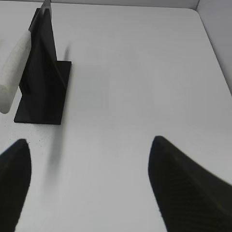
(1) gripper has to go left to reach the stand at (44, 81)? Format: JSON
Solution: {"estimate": true}
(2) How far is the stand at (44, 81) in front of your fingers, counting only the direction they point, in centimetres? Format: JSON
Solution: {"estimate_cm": 27.8}
